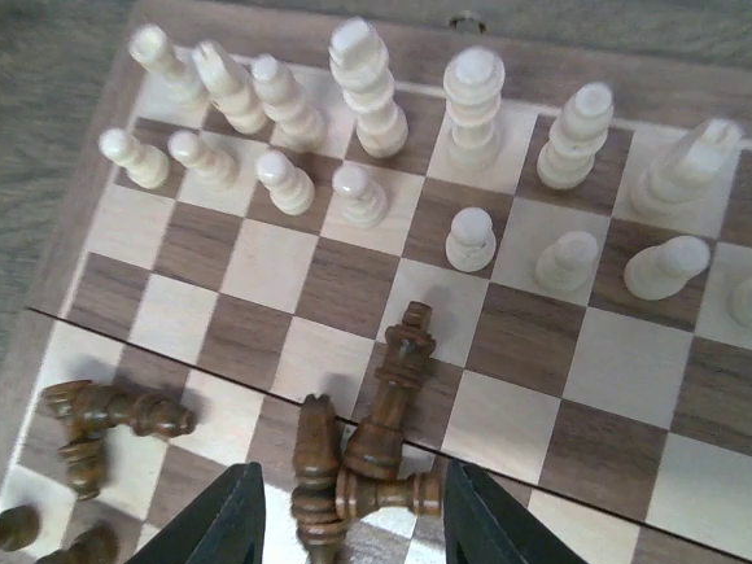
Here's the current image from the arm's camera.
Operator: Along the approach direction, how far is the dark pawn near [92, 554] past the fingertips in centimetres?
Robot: 4.9
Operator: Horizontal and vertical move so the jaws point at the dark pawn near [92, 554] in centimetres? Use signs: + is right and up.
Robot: -9.0, -7.9
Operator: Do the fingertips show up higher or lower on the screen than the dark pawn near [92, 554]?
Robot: higher
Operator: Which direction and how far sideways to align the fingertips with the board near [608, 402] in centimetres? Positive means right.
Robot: +7.8
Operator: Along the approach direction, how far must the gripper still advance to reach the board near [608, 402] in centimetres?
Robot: 5.6
